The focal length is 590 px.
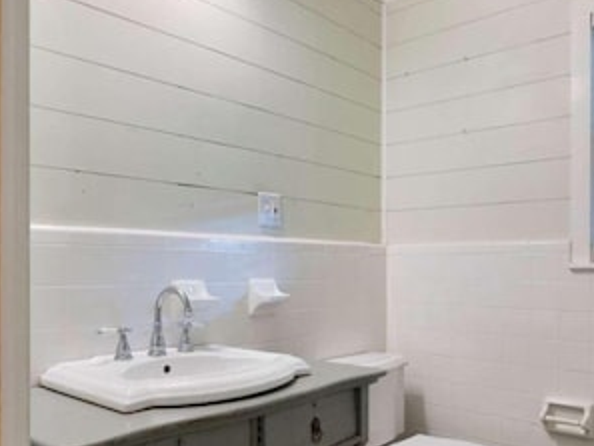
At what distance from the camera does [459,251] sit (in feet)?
8.16

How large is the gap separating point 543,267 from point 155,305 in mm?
1462

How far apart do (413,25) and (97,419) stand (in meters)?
2.21

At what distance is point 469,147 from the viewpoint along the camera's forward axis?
2512 millimetres

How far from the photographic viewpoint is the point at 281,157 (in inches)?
90.2

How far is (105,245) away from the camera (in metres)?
1.71

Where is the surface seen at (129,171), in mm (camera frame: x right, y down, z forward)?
(-505, -151, 1813)

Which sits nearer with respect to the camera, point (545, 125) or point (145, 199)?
point (145, 199)

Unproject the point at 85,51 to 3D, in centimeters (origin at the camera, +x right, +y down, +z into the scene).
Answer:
(-60, -48, 175)

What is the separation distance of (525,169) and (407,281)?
0.69 meters

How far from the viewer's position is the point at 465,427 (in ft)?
7.94

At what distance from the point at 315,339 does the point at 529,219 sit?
0.97 metres

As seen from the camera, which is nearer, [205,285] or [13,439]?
[13,439]

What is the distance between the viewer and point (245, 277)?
2.07 m

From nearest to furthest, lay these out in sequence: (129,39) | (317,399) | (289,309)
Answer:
(317,399) < (129,39) < (289,309)

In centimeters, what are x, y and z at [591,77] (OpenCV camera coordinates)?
(108, -53, 220)

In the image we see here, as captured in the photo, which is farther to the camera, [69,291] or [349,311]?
[349,311]

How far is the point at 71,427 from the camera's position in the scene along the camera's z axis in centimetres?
117

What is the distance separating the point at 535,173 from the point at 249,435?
1567 millimetres

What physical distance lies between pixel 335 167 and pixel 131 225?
1.01 metres

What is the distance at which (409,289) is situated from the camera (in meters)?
2.65

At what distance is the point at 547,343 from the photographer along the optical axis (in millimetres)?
2233

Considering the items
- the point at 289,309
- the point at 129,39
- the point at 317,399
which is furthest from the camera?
the point at 289,309
